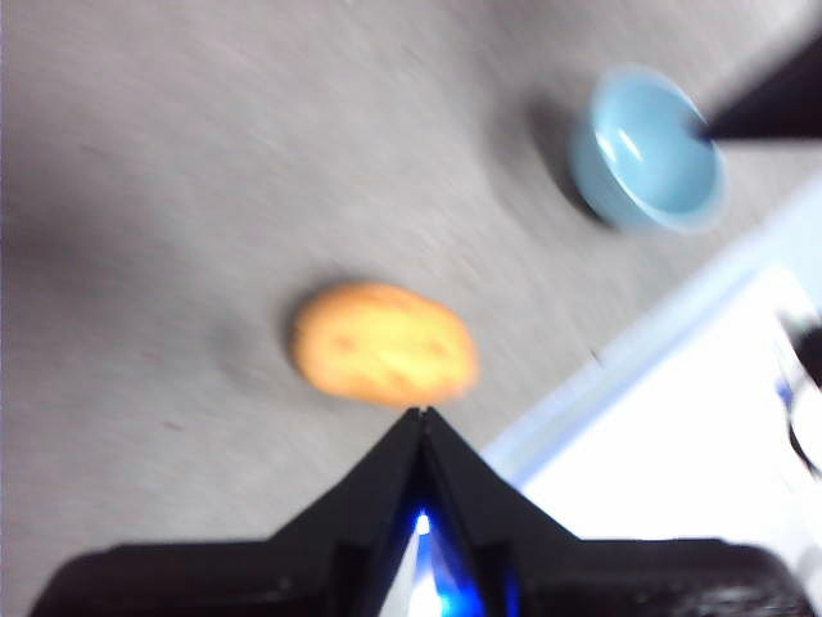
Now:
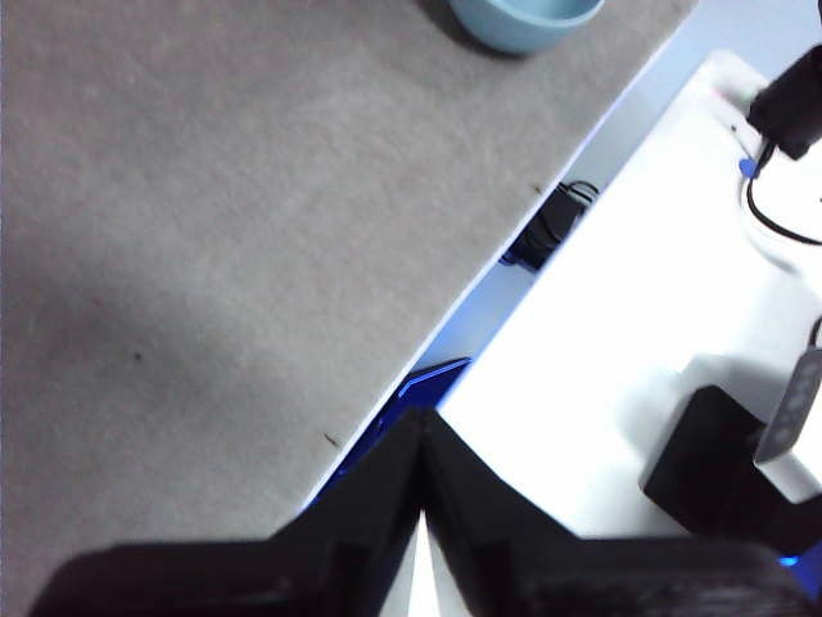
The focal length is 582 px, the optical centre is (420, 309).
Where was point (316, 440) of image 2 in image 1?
hidden
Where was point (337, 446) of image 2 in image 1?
hidden
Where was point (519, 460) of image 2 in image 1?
out of view
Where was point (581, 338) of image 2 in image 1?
[597, 519]
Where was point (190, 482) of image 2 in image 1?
hidden
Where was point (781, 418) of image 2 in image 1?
out of view
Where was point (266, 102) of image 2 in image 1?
[381, 200]
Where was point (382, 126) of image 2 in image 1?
[476, 254]
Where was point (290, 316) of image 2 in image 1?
[341, 419]
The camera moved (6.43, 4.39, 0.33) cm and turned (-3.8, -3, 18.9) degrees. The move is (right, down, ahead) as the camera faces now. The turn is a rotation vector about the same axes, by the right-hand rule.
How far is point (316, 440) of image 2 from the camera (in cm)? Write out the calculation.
In image 1: hidden, so can't triangulate
Depth: about 30.9 cm
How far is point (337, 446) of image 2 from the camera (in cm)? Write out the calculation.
In image 1: hidden, so can't triangulate
Depth: about 31.1 cm
